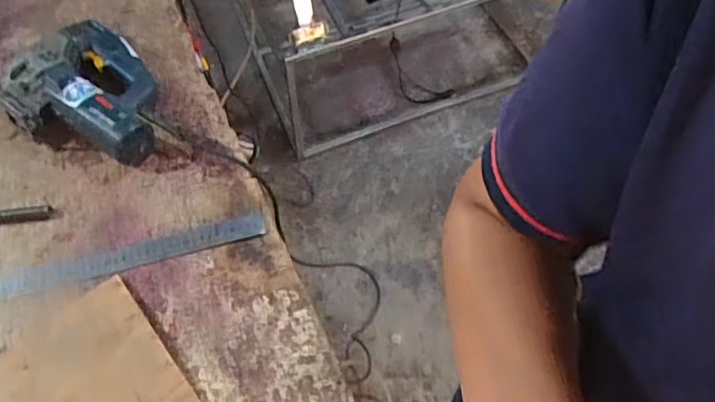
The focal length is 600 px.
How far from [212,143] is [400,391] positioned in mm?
788

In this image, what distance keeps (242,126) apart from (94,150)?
746 millimetres

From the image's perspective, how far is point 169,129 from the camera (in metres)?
0.78

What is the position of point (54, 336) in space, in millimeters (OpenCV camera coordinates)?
(-336, 150, 649)

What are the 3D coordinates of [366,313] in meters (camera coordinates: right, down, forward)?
(0.018, 0.262, 1.424)

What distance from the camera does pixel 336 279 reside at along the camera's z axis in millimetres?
1448

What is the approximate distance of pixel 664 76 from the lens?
0.22 m

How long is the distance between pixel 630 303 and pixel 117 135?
2.089 ft

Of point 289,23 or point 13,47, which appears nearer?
point 13,47

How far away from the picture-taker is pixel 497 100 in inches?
64.31

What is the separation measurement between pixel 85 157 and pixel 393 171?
0.89 meters

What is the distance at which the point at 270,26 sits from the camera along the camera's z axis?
187.2 cm

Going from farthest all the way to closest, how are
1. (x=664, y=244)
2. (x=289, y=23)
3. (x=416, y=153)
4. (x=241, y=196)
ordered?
(x=289, y=23), (x=416, y=153), (x=241, y=196), (x=664, y=244)

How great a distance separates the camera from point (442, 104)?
1641 mm

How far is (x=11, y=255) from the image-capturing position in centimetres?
70.6

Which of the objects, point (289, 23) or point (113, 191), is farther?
point (289, 23)

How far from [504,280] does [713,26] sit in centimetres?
16.7

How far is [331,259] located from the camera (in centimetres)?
146.9

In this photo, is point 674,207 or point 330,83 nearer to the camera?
point 674,207

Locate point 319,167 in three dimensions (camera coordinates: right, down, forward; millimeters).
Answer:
(-108, -94, 1639)

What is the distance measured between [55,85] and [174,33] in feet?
0.67

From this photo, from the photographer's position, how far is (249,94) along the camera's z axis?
6.399ft

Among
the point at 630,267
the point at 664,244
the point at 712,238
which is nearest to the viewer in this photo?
the point at 712,238
